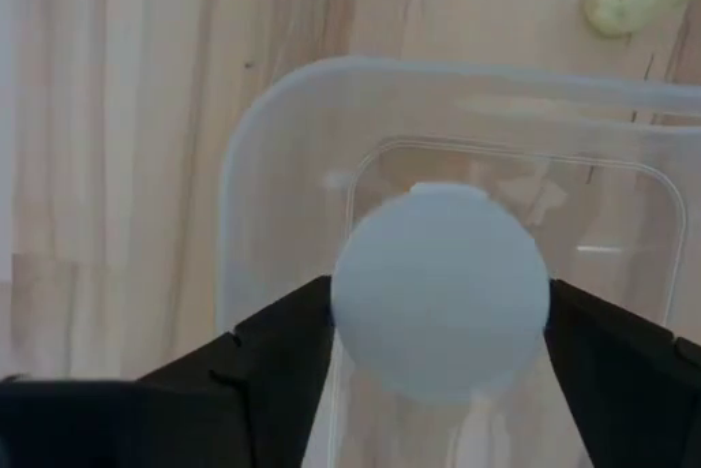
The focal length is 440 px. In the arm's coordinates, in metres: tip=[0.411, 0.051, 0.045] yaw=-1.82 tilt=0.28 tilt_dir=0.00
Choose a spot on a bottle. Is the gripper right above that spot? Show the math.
Bottle: at (442, 309)
Where the gripper would land: (448, 304)
Offset right in the picture ≈ -0.001 m
Offset up in the picture ≈ 0.004 m
Picture right, in the arm's axes = (cos(yaw), sin(yaw)) = (cos(-1.82), sin(-1.82)) = (-0.247, -0.969)
Picture up, in the arm's axes = (-sin(yaw), cos(yaw)) = (0.969, -0.247)
Move = offset right × picture right + offset up × picture up = -0.001 × (-0.247, -0.969) + 0.004 × (0.969, -0.247) = (0.004, 0.000) m
Goal = tip + move = (0.411, 0.051) + (0.004, 0.000) = (0.415, 0.051) m
Length of the move = √(0.004² + 0.000²) = 0.004 m
Lined up (within 0.02 m)? 0.004 < 0.02, so yes
